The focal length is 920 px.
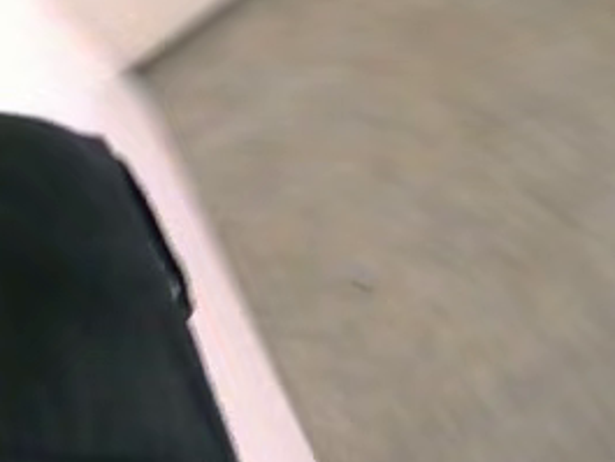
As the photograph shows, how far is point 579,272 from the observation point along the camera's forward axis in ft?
2.376

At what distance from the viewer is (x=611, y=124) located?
757 millimetres

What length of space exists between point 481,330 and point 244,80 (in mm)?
353

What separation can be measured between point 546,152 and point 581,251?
0.293 feet

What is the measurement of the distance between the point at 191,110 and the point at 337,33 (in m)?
0.167

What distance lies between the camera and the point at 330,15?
35.74 inches

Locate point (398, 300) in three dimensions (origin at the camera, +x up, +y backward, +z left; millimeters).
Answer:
(-56, -769, -71)

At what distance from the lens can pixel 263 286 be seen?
82.3 cm

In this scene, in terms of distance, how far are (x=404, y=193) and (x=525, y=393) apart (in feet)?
0.638

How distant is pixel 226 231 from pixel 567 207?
0.298 meters

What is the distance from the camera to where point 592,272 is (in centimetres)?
72.1

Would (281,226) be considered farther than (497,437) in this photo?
Yes

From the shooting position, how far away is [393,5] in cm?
88.2

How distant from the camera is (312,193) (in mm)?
839

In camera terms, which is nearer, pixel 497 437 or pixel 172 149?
pixel 497 437

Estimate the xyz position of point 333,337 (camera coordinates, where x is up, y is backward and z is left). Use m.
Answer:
(-0.088, -0.779, -0.019)

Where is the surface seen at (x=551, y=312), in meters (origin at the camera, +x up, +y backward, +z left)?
(-0.060, -0.720, -0.178)

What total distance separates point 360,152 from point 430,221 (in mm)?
97

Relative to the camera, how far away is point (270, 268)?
828 mm

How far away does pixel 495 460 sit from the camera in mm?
696
